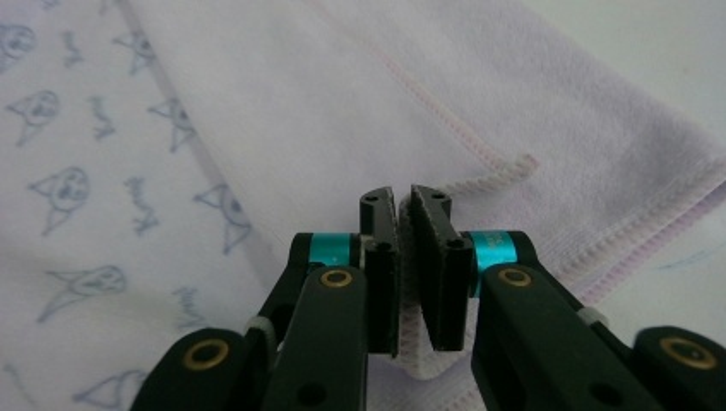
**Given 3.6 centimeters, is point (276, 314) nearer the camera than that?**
Nope

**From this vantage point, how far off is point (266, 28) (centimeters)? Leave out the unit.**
17.9

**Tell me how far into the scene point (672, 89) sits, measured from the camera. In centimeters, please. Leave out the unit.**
13.1

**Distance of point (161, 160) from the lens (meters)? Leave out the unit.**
0.164

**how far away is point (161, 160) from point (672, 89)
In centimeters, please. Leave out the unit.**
20.3

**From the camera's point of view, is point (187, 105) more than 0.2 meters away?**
Nope

